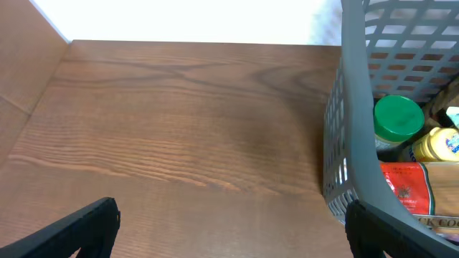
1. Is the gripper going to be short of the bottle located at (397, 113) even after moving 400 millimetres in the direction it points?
nope
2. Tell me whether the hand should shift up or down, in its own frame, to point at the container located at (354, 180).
down
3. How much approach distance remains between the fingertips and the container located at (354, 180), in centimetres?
approx. 4.8 centimetres
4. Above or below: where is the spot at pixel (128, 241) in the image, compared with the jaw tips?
below
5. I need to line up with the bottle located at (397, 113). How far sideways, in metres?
0.241 metres to the right
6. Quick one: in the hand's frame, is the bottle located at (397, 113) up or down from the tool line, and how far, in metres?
0.054 metres down
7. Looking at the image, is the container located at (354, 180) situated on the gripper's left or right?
right
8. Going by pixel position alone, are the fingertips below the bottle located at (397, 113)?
yep
